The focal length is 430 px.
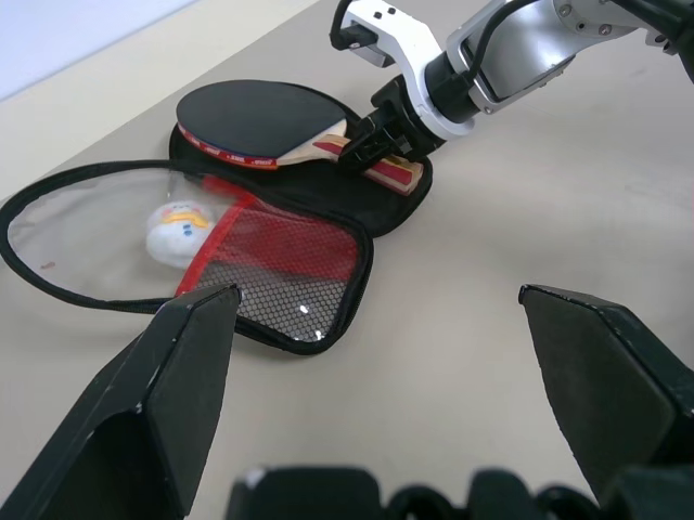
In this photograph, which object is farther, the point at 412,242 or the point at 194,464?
the point at 412,242

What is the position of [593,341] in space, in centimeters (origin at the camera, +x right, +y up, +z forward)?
(4.4, -1.4, 7.5)

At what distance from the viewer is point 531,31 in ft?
0.786

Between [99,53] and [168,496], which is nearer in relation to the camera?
[168,496]

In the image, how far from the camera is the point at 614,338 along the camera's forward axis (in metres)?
0.070

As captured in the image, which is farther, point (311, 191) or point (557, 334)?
point (311, 191)

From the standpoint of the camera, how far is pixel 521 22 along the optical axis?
0.785 feet

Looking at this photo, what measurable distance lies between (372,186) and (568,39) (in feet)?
0.546

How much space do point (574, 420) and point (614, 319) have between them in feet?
0.071

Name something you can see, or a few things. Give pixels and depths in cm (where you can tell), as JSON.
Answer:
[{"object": "small white-yellow ball", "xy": [178, 231], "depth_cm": 31.0}, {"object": "table tennis paddle", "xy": [267, 122]}, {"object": "case", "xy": [284, 267], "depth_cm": 29.2}]

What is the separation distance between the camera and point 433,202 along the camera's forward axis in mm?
349

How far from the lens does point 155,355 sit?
6.5 centimetres

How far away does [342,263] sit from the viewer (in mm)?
294

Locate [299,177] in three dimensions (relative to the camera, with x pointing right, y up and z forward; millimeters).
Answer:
(-40, 72, 363)

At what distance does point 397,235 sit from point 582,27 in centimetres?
17.3

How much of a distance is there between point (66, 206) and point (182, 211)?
132 millimetres

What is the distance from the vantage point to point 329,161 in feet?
1.222

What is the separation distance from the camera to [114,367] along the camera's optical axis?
0.064 metres
